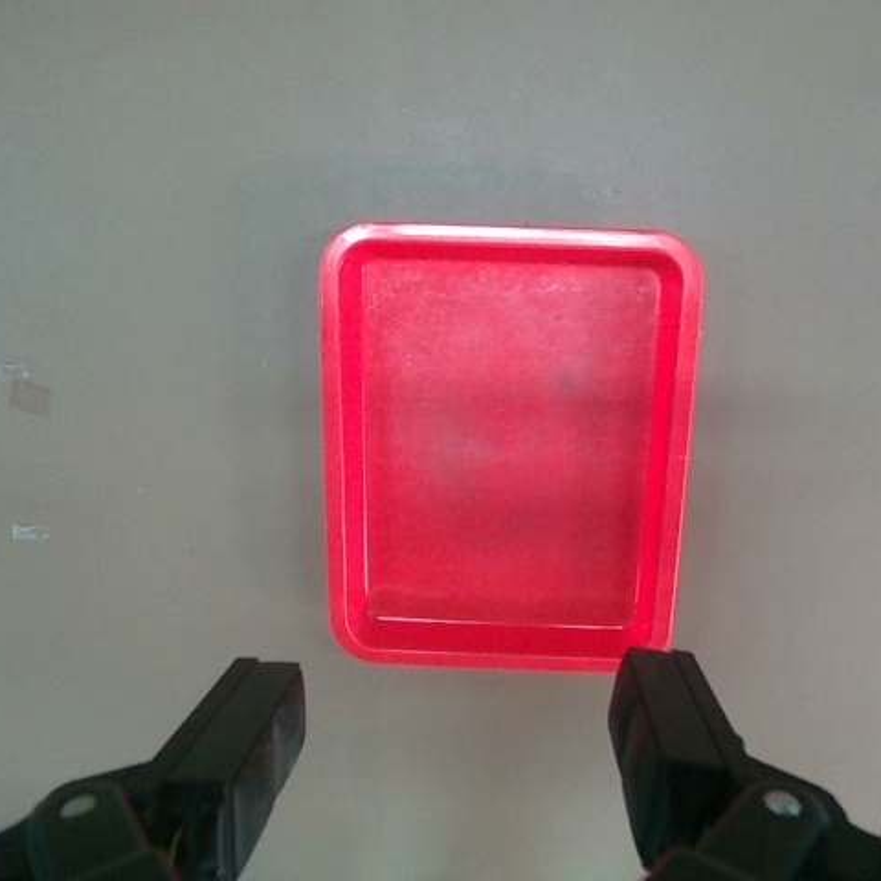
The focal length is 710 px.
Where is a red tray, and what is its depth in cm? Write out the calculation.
Position in the image: (511, 368)
Edges: (500, 666), (513, 227)
Size in pixels = √((513 - 500)² + (666 - 227)²) = 439 px
True size ≈ 33.2 cm
Depth = focal length × true size / size in pixels = 710 × 33.2 / 439 = 53.7 cm
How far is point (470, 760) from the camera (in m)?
0.608
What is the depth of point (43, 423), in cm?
55.1
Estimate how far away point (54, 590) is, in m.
0.583
